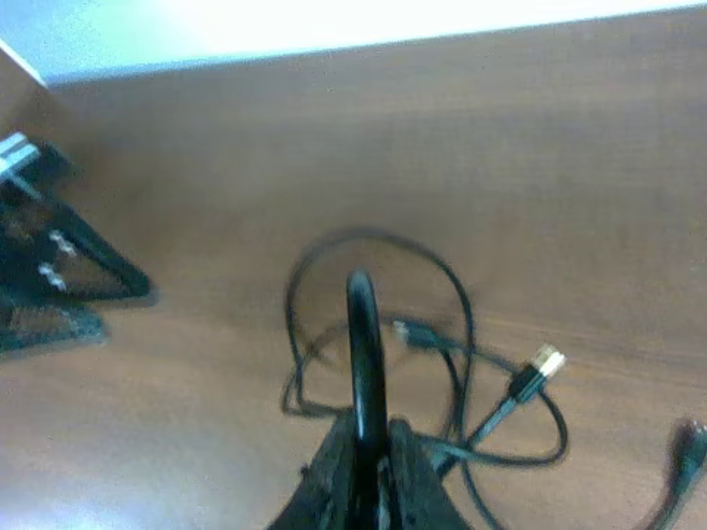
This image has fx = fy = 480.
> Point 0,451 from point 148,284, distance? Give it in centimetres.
34.1 cm
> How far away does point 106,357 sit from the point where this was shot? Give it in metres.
0.519 m
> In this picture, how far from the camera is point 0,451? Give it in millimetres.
504 mm
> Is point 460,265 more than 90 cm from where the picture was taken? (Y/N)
N
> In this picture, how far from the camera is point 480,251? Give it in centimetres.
42.4 cm
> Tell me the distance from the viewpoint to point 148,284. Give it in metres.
0.319 m
